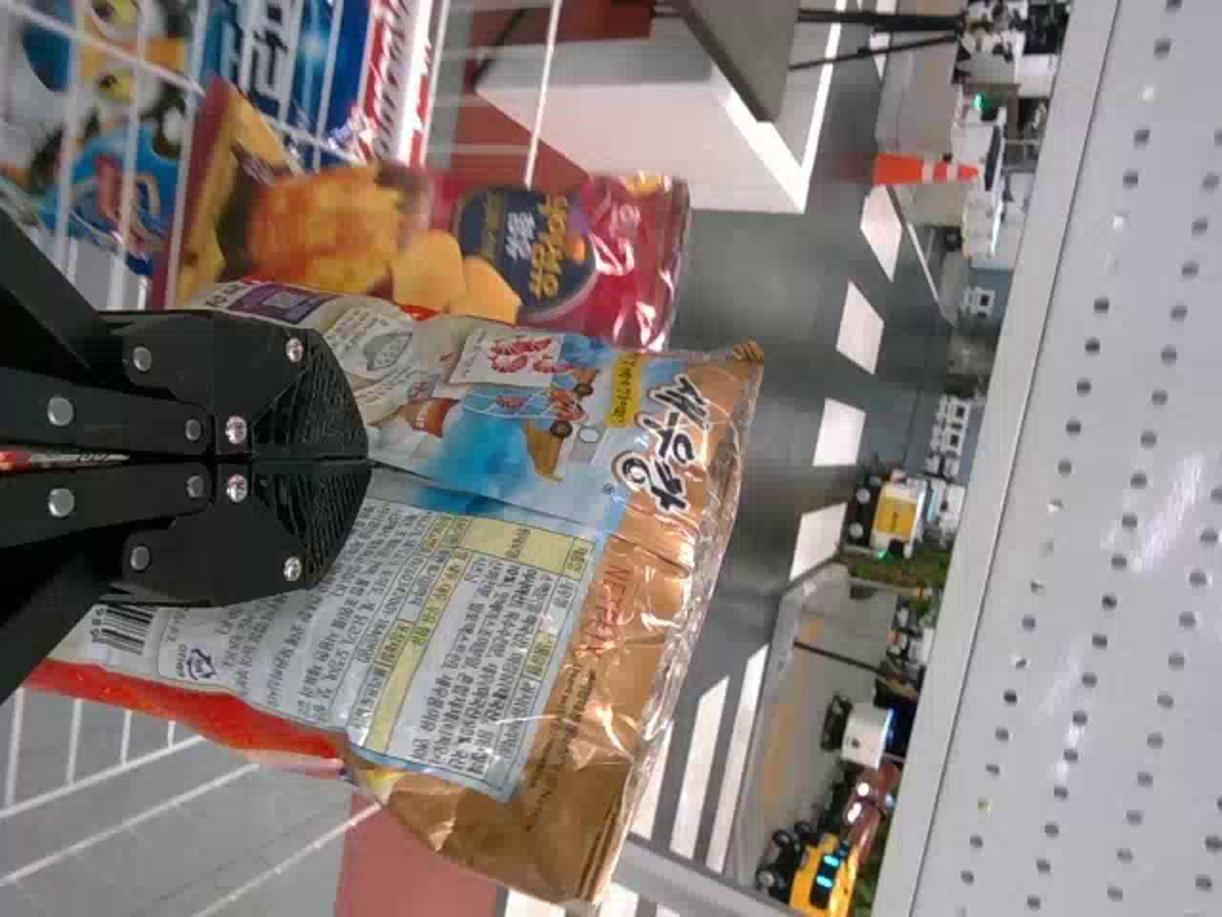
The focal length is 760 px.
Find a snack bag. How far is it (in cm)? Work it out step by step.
Location: (583, 262)
Edges: (189, 215), (679, 269)
Span in pixels = sqrt((679 - 189)**2 + (269 - 215)**2) = 493 px
Physical span ~ 23.3 cm
Depth = focal length * physical span / span in pixels = 760 * 23.3 / 493 = 35.9 cm
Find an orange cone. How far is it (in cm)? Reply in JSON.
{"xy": [892, 170], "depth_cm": 534.6}
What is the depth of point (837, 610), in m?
6.827
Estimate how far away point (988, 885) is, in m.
0.311
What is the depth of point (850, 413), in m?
6.274
